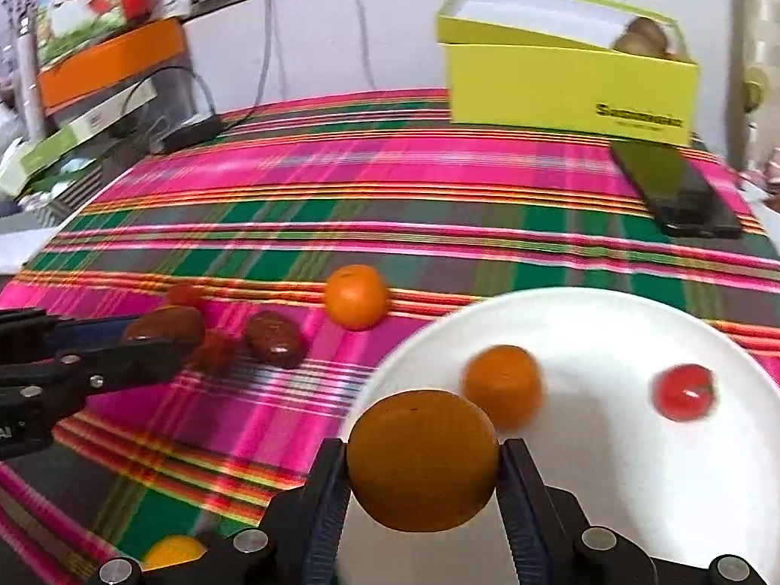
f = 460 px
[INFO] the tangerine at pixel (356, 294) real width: 3.4 centimeters
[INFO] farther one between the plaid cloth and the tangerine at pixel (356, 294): the plaid cloth
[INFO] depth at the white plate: 15.5 centimeters
